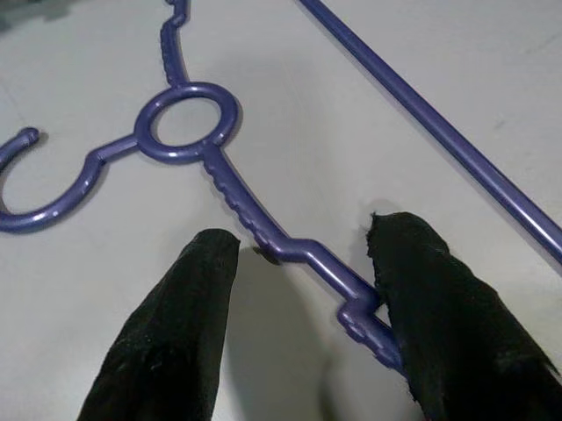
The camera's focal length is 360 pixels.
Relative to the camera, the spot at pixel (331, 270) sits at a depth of 0.103 meters.
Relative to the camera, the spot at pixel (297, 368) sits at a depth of 0.095 meters.
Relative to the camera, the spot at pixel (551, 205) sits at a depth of 0.105 meters.
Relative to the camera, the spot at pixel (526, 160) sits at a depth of 0.114 meters.
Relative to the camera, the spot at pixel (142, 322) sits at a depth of 0.066 meters.
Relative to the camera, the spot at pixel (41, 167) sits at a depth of 0.144 meters.
